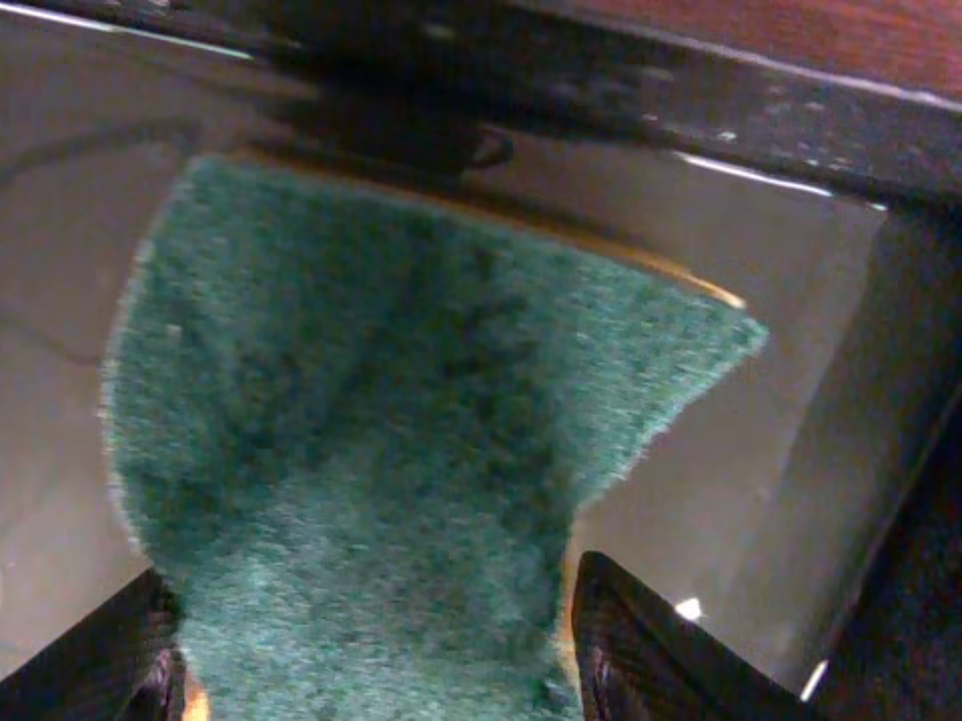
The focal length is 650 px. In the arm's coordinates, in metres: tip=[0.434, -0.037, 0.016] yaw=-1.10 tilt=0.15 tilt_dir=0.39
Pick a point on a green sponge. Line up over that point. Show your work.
Green sponge: at (399, 373)
Where the gripper would land: (379, 592)
Error right in the picture ≈ 0.002 m
Error up in the picture ≈ 0.036 m
Picture right, in the arm's axes = (cos(yaw), sin(yaw)) = (cos(-1.10), sin(-1.10)) = (0.454, -0.891)
Picture up, in the arm's axes = (-sin(yaw), cos(yaw)) = (0.891, 0.454)
Move = error right × picture right + error up × picture up = 0.002 × (0.454, -0.891) + 0.036 × (0.891, 0.454) = (0.033, 0.015) m
Target = tip + move = (0.434, -0.037) + (0.033, 0.015) = (0.467, -0.022) m
Length of the move = √(0.033² + 0.015²) = 0.036 m
Lined up already (within 0.02 m)? 0.036 ≥ 0.02, so no
